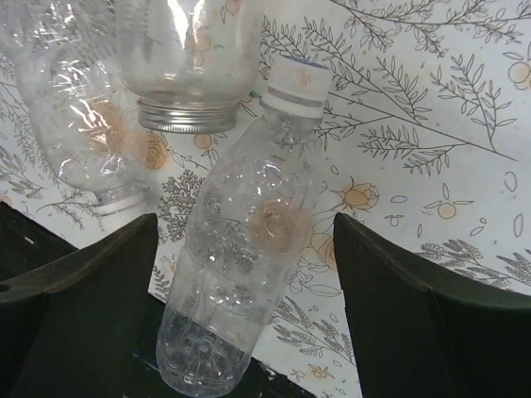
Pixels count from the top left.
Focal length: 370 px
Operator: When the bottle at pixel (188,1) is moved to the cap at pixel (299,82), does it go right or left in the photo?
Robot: right
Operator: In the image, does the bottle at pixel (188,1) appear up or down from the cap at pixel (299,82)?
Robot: up
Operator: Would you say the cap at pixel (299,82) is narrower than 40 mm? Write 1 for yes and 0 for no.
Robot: 1
